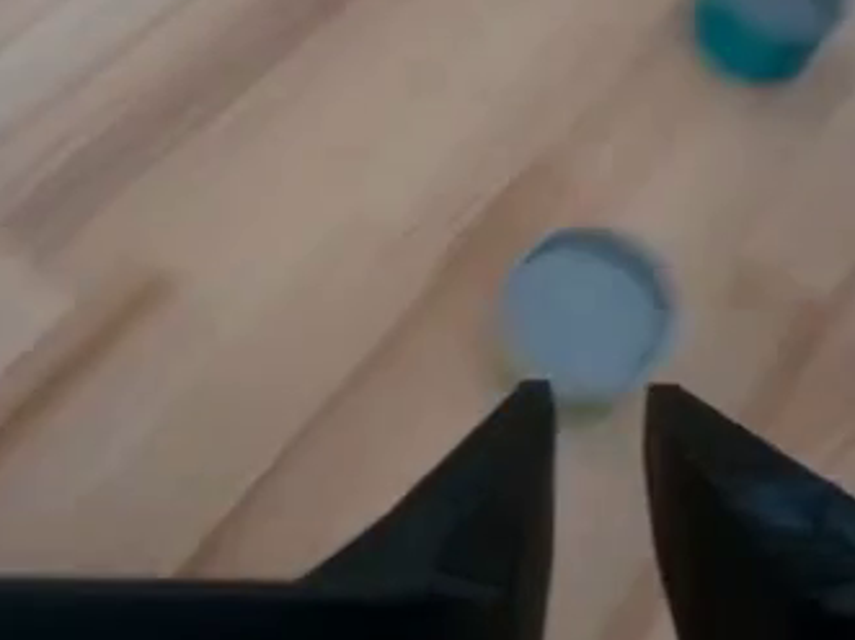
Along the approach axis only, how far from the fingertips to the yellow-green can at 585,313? 185mm.
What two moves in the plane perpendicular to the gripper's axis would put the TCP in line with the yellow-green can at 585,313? 7mm right, then 57mm down.
